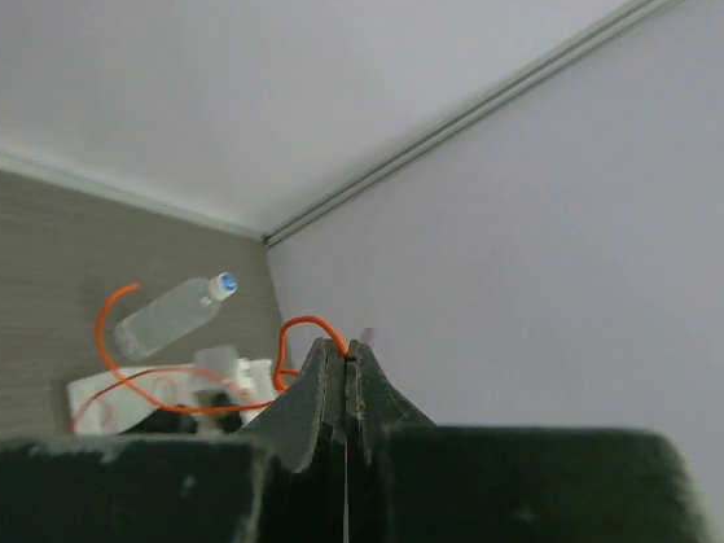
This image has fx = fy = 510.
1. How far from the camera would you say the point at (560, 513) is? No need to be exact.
31 mm.
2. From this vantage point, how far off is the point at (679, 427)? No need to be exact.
715 mm.
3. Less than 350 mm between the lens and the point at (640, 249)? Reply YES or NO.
NO.
